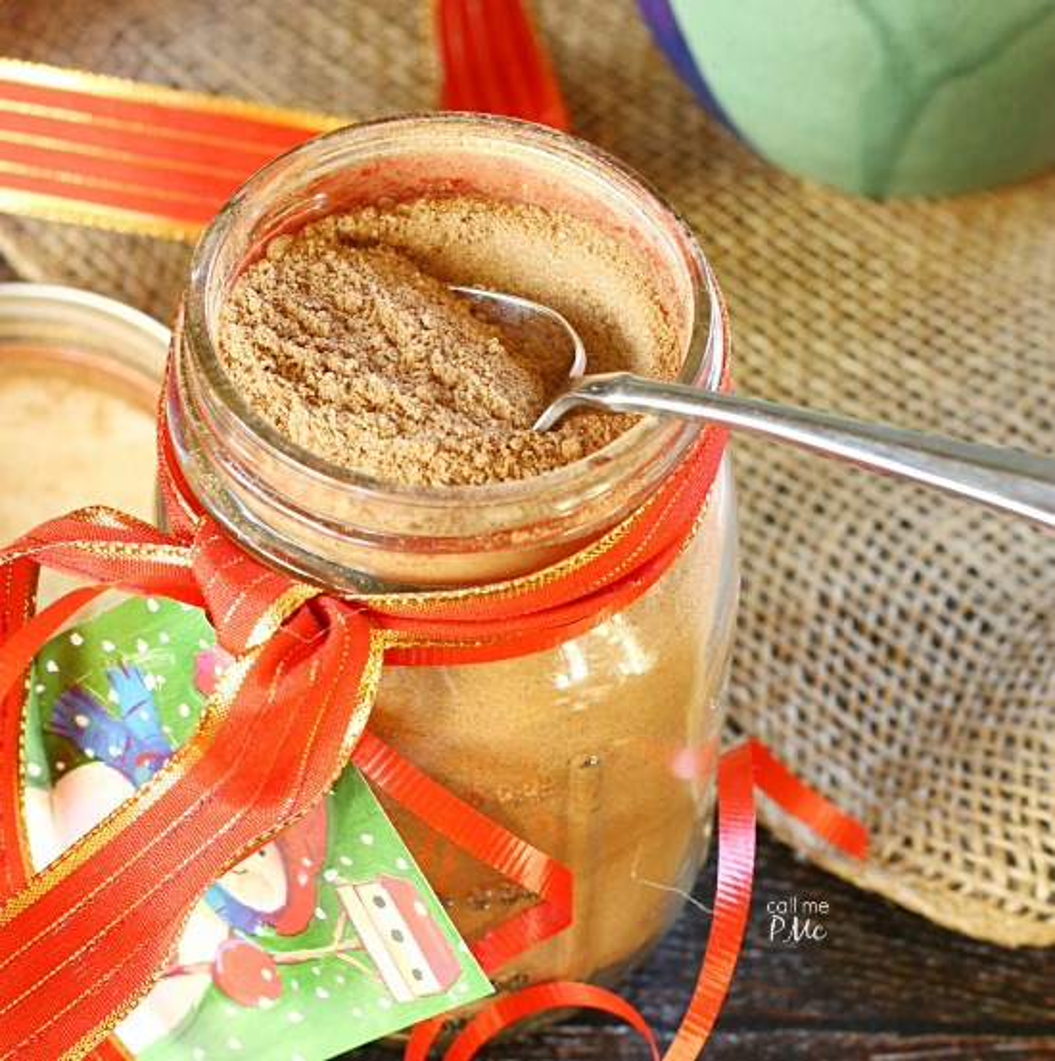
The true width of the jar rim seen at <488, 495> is 7.9 cm.
